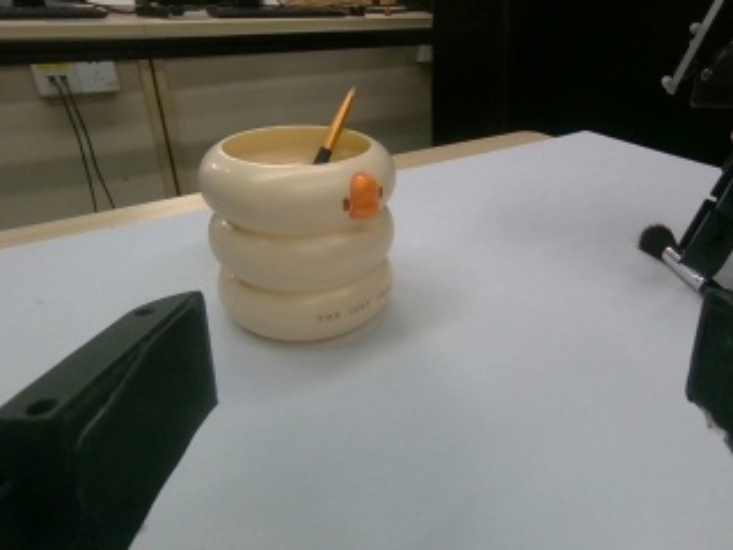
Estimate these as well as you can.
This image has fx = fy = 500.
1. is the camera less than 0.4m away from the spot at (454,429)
Yes.
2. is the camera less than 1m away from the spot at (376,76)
No.
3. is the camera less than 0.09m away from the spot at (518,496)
No.
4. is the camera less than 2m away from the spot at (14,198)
Yes.
